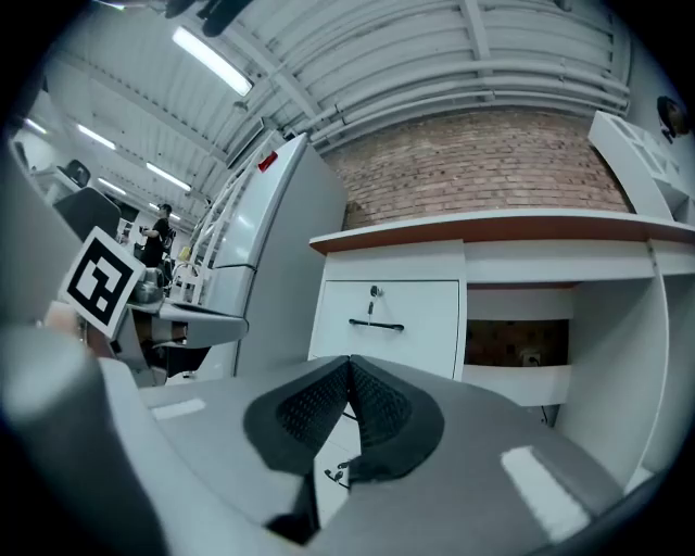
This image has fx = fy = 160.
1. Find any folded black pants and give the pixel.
no folded black pants in this image
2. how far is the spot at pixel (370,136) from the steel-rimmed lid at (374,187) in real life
steel-rimmed lid not visible
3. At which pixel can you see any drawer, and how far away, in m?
(390,316), 0.301 m
